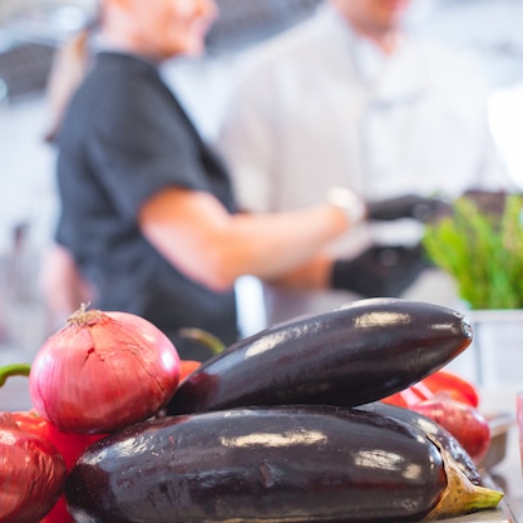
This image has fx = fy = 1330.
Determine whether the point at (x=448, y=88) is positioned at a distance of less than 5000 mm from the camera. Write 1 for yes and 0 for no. 1
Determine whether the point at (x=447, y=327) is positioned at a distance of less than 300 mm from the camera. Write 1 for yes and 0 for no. 0
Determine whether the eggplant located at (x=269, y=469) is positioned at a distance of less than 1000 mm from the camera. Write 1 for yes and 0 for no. 1
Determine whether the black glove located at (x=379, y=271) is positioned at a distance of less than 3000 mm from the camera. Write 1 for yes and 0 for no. 1
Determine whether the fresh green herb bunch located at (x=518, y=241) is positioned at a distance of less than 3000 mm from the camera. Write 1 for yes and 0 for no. 1
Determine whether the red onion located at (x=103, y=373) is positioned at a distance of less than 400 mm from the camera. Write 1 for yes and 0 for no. 0
